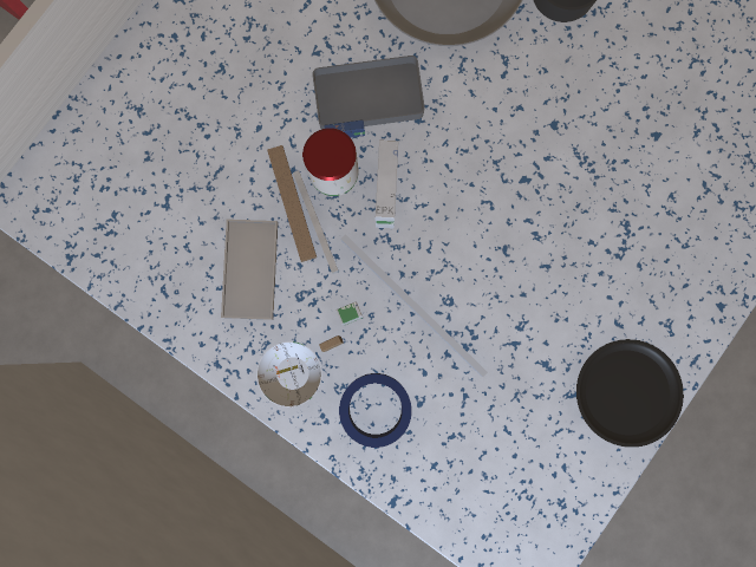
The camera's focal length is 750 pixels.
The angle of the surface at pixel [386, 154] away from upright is 90°.
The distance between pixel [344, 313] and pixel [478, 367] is 21.2 centimetres.
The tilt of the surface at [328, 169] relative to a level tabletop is 0°.
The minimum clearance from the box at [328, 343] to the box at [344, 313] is 1.6 centimetres.
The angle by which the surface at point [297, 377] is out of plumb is 90°.
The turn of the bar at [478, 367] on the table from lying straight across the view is 44°.
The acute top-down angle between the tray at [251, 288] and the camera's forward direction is 4°.
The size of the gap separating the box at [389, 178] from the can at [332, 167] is 3.0 centimetres.
